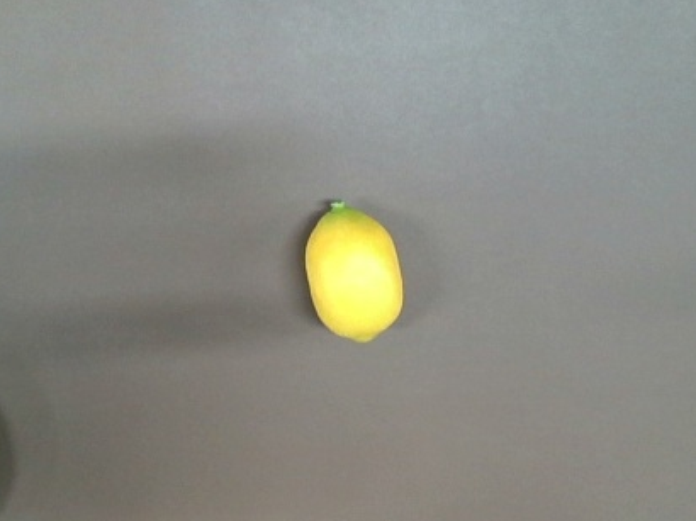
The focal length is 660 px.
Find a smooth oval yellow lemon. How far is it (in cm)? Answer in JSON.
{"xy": [353, 267], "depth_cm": 40.0}
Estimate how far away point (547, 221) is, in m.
0.451
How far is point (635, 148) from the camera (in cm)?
43.5
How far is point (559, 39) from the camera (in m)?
0.411
